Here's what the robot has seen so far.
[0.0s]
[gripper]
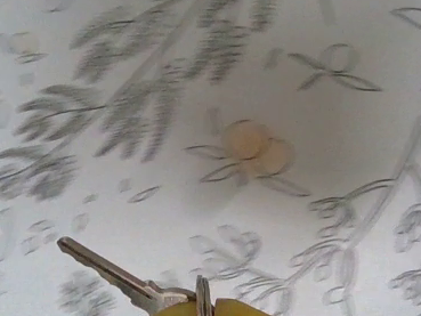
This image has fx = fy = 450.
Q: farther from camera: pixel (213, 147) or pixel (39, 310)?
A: pixel (39, 310)
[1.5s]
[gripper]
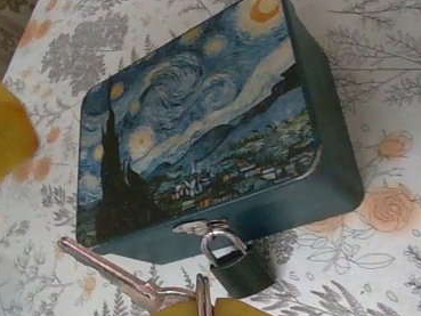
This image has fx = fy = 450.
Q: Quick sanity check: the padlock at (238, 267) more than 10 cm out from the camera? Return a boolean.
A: true
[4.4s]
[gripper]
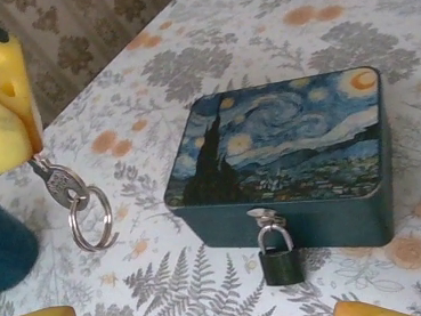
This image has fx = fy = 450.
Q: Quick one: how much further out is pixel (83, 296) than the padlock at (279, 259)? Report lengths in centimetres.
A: approx. 9.9 cm
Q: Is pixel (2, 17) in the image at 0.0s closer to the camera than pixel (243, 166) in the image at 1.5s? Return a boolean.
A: true
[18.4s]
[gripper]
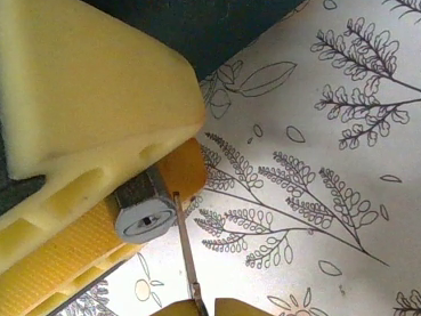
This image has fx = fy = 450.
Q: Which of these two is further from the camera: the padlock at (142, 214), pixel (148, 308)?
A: pixel (148, 308)
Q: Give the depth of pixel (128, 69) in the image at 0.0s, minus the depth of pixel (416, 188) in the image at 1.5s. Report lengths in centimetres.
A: -13.8 cm
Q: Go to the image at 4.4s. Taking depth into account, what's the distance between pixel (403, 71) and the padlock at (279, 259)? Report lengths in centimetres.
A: approx. 23.8 cm
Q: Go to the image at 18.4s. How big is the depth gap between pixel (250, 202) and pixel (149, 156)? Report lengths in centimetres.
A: approx. 5.5 cm
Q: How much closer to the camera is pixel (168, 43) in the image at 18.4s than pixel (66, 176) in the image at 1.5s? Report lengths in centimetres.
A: 33.2 cm
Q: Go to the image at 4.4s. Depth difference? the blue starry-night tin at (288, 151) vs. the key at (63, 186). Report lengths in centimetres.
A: approx. 21.4 cm
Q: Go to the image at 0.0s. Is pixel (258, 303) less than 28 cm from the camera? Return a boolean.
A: true
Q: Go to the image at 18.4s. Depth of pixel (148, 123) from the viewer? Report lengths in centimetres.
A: approx. 7.1 cm
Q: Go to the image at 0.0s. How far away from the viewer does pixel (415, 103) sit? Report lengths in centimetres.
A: approx. 10.1 cm
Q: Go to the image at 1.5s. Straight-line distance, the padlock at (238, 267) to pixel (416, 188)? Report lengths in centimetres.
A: approx. 11.2 cm
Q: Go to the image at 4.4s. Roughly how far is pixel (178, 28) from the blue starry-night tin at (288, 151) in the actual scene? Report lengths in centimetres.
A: approx. 42.0 cm
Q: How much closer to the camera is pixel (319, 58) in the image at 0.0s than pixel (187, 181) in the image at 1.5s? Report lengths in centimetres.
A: 15.0 cm
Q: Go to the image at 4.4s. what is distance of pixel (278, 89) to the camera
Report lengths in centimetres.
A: approx. 39.6 cm
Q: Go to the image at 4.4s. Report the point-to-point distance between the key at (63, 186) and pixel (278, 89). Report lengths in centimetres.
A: approx. 29.0 cm
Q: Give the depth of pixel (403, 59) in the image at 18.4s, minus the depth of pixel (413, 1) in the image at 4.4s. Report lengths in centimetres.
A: -39.6 cm
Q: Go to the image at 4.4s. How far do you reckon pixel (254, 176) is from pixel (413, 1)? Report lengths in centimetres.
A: approx. 31.4 cm
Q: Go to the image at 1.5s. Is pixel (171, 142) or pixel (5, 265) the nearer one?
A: pixel (171, 142)
